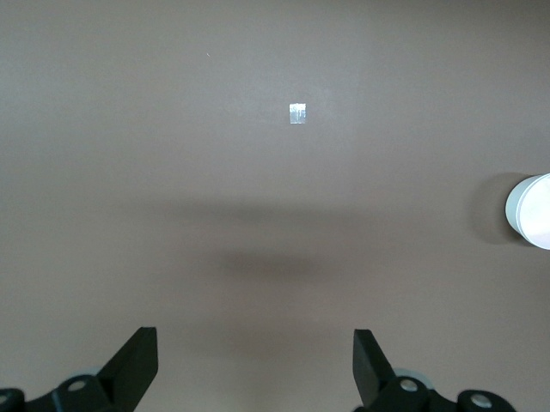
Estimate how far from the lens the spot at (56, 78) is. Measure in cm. 49.9 centimetres.
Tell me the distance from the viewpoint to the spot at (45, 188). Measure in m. 0.538 metres.
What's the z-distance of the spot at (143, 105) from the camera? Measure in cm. 50.6 centimetres.
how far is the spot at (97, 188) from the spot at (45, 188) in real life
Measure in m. 0.086 metres.
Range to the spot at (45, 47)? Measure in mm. 489 millimetres.
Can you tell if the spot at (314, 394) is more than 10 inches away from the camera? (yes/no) Yes.
